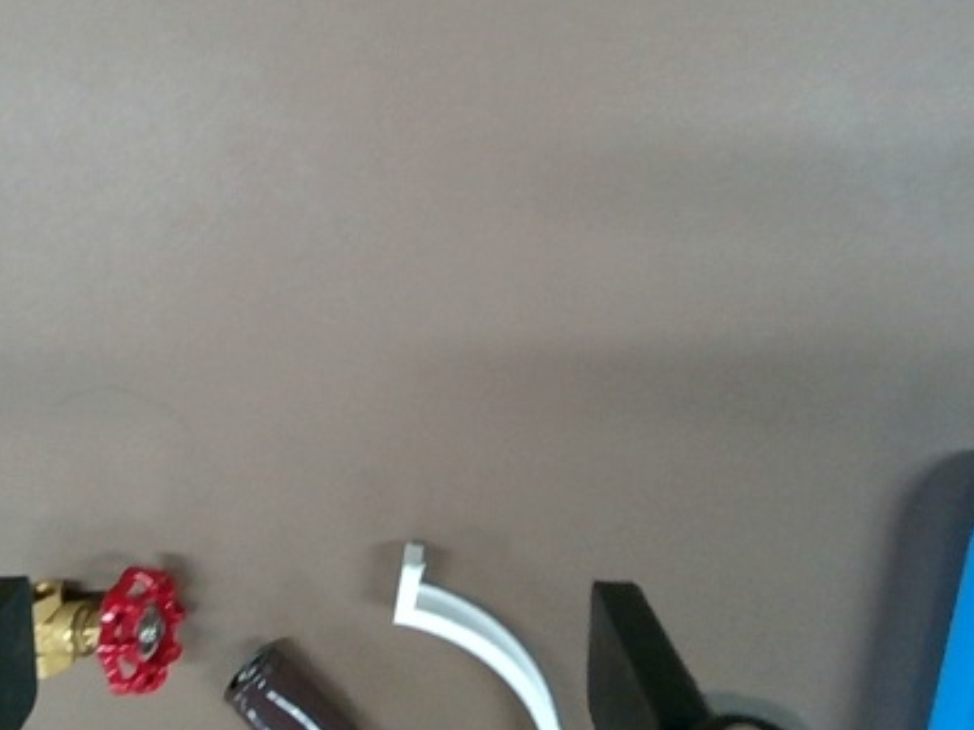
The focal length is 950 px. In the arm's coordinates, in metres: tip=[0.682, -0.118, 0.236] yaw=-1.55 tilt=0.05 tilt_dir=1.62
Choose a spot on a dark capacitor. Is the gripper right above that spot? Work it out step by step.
Dark capacitor: pixel (298, 716)
Spot straight below the gripper: (375, 370)
Error right in the picture: about -0.035 m
Error up in the picture: about -0.147 m
Picture right, in the arm's axes = (cos(yaw), sin(yaw)) = (cos(-1.55), sin(-1.55)) = (0.021, -1.000)
Picture up, in the arm's axes = (-sin(yaw), cos(yaw)) = (1.000, 0.021)
Move = error right * picture right + error up * picture up = -0.035 * (0.021, -1.000) + (-0.147) * (1.000, 0.021) = (-0.148, 0.032) m
Goal = tip + move = (0.682, -0.118) + (-0.148, 0.032) = (0.534, -0.086) m
Distance to move = sqrt((-0.148)^2 + 0.032^2) = 0.151 m
Lined up (within 0.02 m)? 0.151 >= 0.02, so no
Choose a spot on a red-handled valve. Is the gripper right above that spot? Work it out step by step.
Red-handled valve: pixel (125, 633)
Spot straight below the gripper: (375, 370)
Error right in the picture: about -0.101 m
Error up in the picture: about -0.099 m
Picture right, in the arm's axes = (cos(yaw), sin(yaw)) = (cos(-1.55), sin(-1.55)) = (0.021, -1.000)
Picture up, in the arm's axes = (-sin(yaw), cos(yaw)) = (1.000, 0.021)
Move = error right * picture right + error up * picture up = -0.101 * (0.021, -1.000) + (-0.099) * (1.000, 0.021) = (-0.101, 0.099) m
Goal = tip + move = (0.682, -0.118) + (-0.101, 0.099) = (0.581, -0.019) m
Distance to move = sqrt((-0.101)^2 + 0.099^2) = 0.141 m
Lined up (within 0.02 m)? 0.141 >= 0.02, so no
